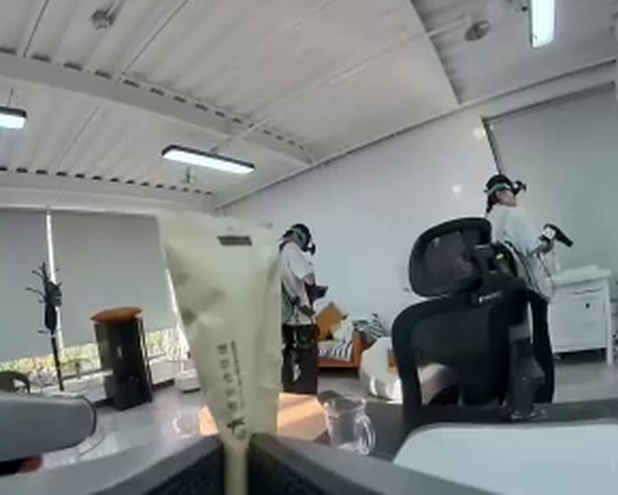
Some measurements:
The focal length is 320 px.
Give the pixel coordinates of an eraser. I don't see an eraser.
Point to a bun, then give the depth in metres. The camera can't see the bun from here.
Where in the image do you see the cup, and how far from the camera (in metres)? (352,423), 0.52 metres
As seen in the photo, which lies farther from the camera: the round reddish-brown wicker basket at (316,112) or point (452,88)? This photo doesn't show any round reddish-brown wicker basket.
